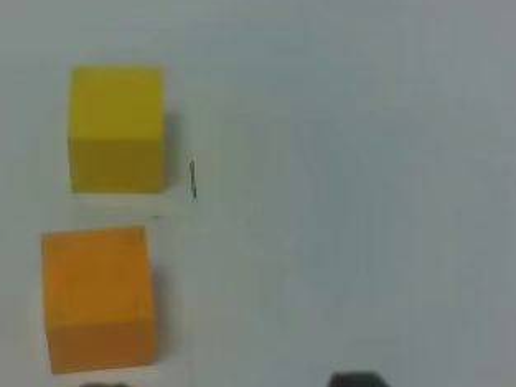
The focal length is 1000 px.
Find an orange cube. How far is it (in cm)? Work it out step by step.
Location: (98, 298)
Edges: (93, 229), (104, 368)
Span in the image = sqrt((104 - 93)**2 + (368 - 229)**2) = 139 px
Real span ~ 5.2 cm
Depth = focal length * real span / span in the image = 1000 * 5.2 / 139 = 37.4 cm
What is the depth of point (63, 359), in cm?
36.7
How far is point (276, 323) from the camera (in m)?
0.391
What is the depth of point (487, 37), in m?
0.497
